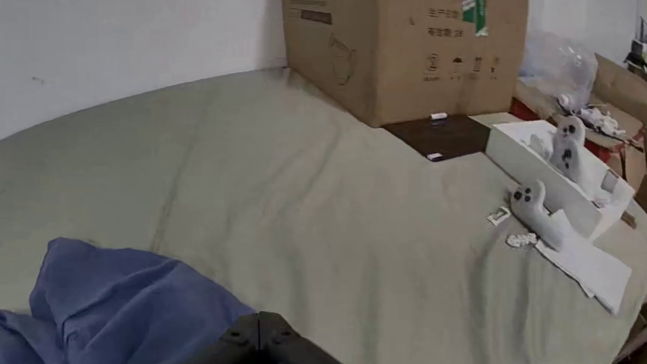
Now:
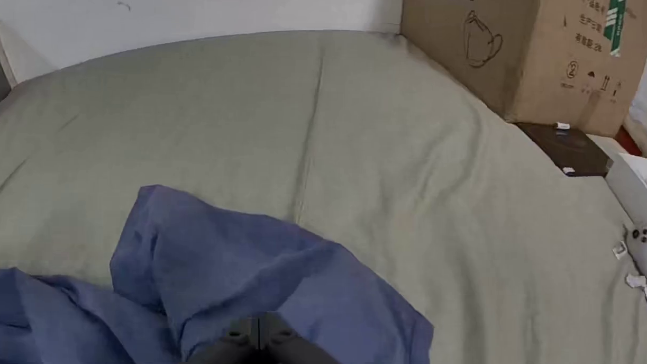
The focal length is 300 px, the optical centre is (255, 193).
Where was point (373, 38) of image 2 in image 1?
[260, 76]
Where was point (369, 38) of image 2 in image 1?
[256, 76]
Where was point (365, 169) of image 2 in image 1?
[218, 198]
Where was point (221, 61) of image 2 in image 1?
[120, 123]
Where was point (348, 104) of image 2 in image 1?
[217, 145]
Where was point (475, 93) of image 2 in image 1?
[345, 107]
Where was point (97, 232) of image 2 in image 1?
[21, 279]
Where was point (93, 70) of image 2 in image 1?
[17, 143]
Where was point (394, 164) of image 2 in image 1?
[244, 189]
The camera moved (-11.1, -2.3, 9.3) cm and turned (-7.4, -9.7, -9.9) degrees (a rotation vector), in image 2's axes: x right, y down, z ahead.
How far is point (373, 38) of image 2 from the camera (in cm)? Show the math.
Match in image 1: (260, 76)
Lens distortion: too large to triangulate
Depth ≈ 78.3 cm
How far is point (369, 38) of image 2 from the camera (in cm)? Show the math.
Match in image 1: (256, 76)
Lens distortion: too large to triangulate
Depth ≈ 78.6 cm
